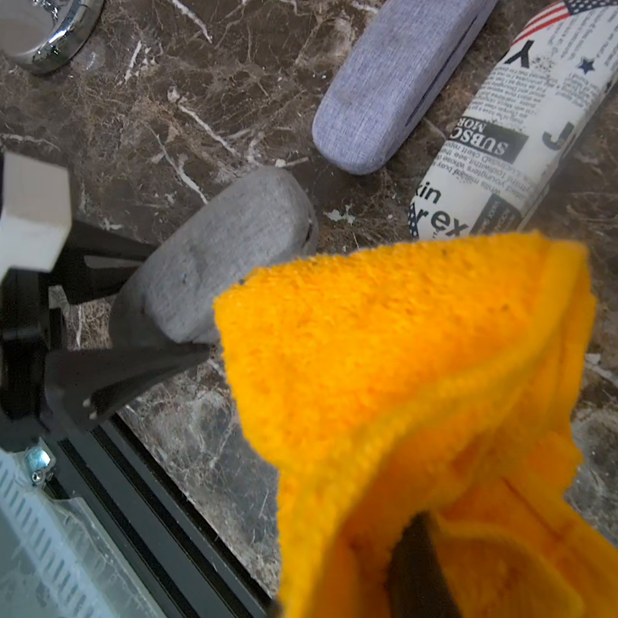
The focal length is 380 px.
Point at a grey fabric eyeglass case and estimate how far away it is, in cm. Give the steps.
Location: (412, 47)
Edges: (372, 22), (450, 75)
Span in the image = sqrt((450 - 372)^2 + (75 - 22)^2) = 94 px
Physical span: about 6.0 cm
Distance from the camera = focal length * physical span / span in the image = 380 * 6.0 / 94 = 24.3 cm
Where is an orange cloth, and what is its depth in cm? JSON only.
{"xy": [404, 355], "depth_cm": 8.1}
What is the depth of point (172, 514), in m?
0.28
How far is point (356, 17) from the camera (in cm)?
29.0
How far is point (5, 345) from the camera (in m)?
0.18
